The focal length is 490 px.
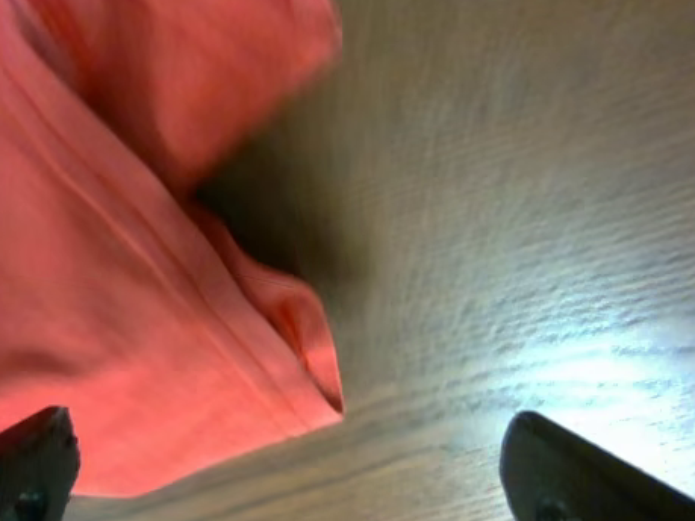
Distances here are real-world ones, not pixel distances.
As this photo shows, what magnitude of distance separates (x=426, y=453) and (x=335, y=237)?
0.236 ft

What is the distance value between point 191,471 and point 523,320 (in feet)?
0.350

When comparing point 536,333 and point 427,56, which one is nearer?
point 427,56

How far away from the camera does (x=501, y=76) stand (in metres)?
0.128

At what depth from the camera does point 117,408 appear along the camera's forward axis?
0.433ft

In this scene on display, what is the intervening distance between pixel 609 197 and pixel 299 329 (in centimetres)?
8.9

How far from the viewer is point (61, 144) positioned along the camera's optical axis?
11.4cm

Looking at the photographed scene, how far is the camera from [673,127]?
135 mm

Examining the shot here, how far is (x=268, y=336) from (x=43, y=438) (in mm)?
59

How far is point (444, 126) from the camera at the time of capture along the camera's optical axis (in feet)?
0.426

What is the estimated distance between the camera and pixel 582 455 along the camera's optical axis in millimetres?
78

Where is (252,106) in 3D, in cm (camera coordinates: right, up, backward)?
(-2.4, 3.9, -12.2)

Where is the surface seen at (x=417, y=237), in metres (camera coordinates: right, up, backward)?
(0.018, 0.006, -0.136)

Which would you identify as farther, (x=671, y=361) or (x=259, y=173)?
(x=671, y=361)

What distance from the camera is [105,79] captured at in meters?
0.113

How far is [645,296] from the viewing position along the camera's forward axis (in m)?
0.146

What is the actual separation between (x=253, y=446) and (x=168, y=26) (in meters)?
0.116

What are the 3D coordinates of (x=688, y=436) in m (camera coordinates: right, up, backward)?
(0.100, -0.052, -0.158)

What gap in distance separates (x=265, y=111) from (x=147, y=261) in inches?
1.93

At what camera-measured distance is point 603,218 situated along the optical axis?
13.9 centimetres

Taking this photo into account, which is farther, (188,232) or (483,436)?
(483,436)
